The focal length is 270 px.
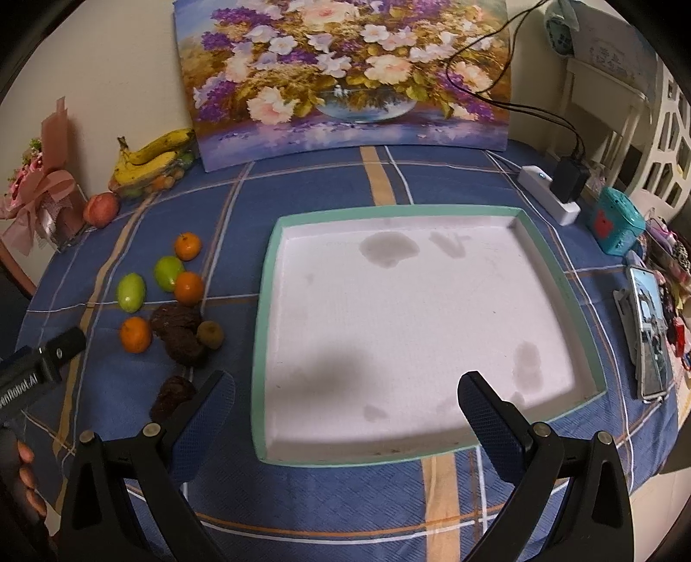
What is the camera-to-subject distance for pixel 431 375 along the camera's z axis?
19.4cm

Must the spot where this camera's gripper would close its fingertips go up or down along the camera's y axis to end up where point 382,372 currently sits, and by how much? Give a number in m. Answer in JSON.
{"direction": "down", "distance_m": 0.022}

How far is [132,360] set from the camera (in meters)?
0.215

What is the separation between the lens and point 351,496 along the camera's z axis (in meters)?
0.148

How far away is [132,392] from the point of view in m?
0.195

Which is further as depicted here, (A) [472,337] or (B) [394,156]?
(B) [394,156]

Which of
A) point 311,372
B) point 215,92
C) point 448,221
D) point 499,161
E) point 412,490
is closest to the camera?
point 412,490

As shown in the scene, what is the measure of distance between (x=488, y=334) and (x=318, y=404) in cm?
15.6

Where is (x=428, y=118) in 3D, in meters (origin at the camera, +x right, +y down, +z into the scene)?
(0.146, -0.310, 0.367)

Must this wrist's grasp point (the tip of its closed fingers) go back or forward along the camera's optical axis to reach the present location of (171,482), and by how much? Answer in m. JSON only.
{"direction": "back", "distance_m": 0.087}

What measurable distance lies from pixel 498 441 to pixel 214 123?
20.98 inches

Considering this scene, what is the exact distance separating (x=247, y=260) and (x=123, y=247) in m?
0.268

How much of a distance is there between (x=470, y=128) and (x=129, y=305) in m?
0.595

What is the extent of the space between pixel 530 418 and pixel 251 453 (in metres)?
0.226

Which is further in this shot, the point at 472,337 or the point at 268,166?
the point at 268,166

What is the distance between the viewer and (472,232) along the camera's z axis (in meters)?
0.276

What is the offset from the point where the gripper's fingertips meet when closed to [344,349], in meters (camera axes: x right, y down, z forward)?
(-0.001, 0.006, 0.083)

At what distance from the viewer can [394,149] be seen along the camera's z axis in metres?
0.397

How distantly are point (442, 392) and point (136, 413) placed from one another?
0.284m

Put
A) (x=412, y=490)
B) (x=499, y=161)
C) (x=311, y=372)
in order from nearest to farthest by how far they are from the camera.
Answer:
(x=412, y=490) < (x=311, y=372) < (x=499, y=161)

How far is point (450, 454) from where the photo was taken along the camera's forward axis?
159 millimetres

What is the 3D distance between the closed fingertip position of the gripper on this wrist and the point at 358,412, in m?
0.074

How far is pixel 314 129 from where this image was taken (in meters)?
0.383

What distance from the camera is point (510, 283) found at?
0.234m

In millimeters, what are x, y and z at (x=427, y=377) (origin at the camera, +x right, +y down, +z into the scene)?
(65, 63, 193)

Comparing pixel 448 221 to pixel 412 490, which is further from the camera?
pixel 448 221

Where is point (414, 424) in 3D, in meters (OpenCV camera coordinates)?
(0.052, 0.094, 0.175)
